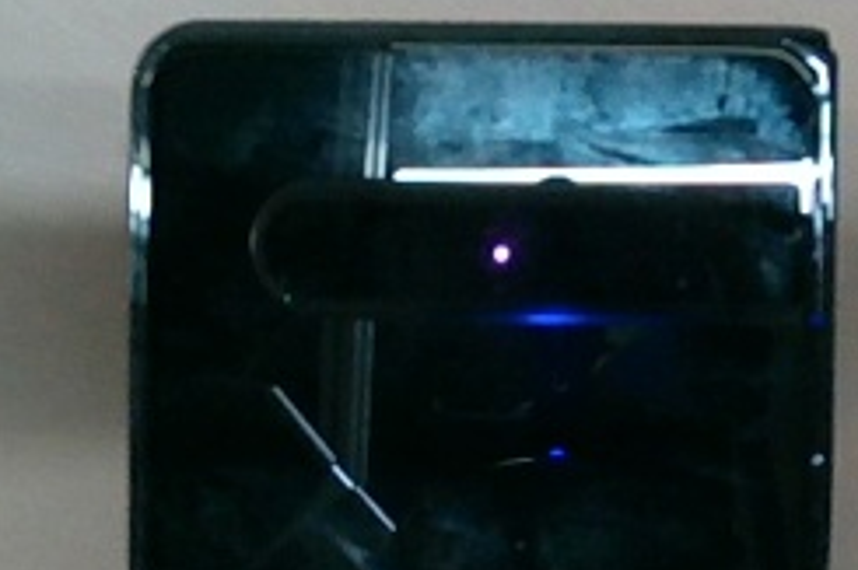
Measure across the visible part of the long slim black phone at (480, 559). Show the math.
True span ~ 6.7 cm
Edge pixels: (136, 558), (826, 561)
Span in pixels = sqrt((826 - 136)**2 + (561 - 558)**2) = 690 px
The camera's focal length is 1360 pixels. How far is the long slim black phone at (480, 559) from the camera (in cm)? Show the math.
Distance = focal length * true span / span in pixels = 1360 * 6.7 / 690 = 13.2 cm
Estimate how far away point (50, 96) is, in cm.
16.7
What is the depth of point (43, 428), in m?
0.173
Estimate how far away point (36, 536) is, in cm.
17.5
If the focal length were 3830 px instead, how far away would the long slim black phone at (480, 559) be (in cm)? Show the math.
Distance = focal length * true span / span in pixels = 3830 * 6.7 / 690 = 37.2 cm
